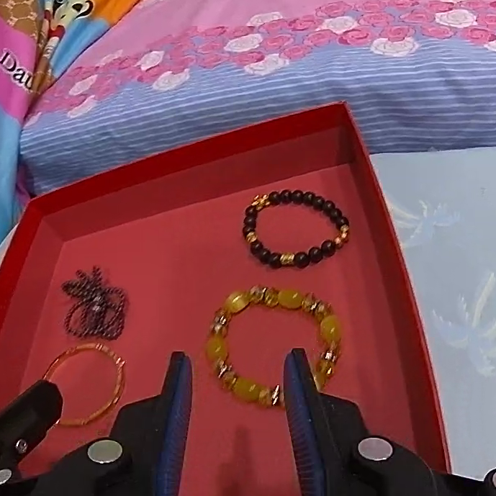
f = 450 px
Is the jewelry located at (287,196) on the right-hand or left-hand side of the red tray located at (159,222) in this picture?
Right

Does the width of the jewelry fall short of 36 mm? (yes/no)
No

